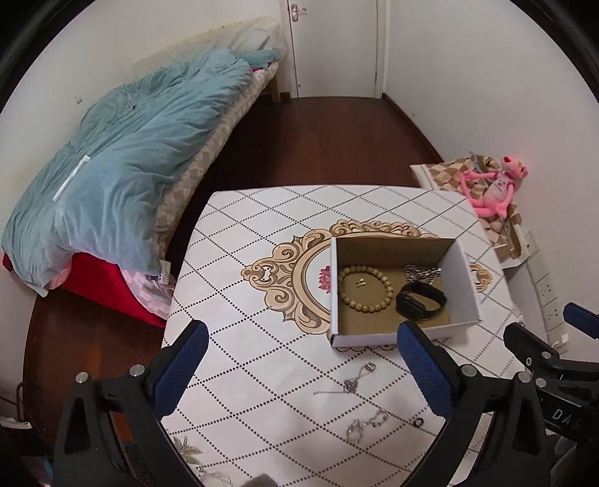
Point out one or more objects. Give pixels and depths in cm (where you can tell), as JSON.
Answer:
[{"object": "blue duvet", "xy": [123, 168], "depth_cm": 31.8}, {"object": "open cardboard box", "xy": [460, 277], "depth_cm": 24.9}, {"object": "wooden bead bracelet", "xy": [365, 288]}, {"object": "black band", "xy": [421, 301]}, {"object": "silver bracelet", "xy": [365, 423]}, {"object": "silver pendant chain", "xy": [350, 386]}]

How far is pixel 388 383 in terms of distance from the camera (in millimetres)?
235

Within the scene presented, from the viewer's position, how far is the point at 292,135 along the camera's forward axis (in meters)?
1.44

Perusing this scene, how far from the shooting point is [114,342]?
0.69 m

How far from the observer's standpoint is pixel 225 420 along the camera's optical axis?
22.0 centimetres

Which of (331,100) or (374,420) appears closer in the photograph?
(374,420)

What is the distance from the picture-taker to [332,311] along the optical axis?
225 millimetres

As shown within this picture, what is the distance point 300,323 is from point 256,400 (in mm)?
115

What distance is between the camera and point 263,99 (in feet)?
6.22

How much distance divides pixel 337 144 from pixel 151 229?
1.27 m

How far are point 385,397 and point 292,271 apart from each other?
8.56 inches

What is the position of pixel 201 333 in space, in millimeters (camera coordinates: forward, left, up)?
(99, 48, -38)

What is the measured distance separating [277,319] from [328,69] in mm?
2314

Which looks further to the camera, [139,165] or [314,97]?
[314,97]

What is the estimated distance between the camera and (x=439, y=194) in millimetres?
407

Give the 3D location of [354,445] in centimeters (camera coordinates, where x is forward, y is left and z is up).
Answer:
(19.4, -6.3, -22.4)

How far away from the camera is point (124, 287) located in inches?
15.99

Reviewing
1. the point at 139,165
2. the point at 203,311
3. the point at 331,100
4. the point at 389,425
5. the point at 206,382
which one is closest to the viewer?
the point at 389,425
